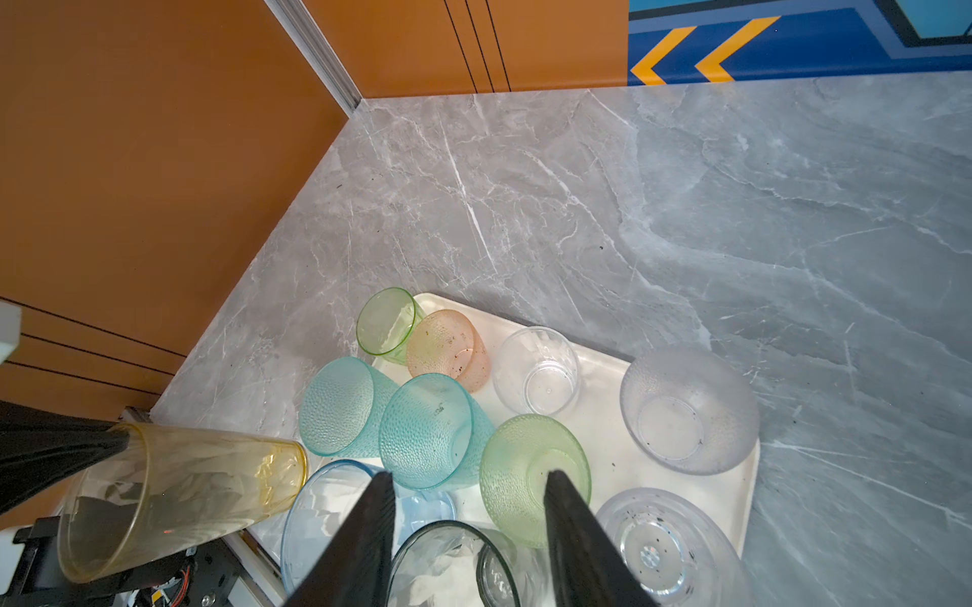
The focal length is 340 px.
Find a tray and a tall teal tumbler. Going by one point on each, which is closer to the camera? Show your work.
Tray: pixel (622, 469), depth ≈ 29.9 cm
Tall teal tumbler: pixel (437, 428), depth ≈ 25.4 cm
Compare the depths: 25.4 < 29.9
Closer: tall teal tumbler
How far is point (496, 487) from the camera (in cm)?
23.7
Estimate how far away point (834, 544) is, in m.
0.238
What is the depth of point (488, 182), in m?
0.518
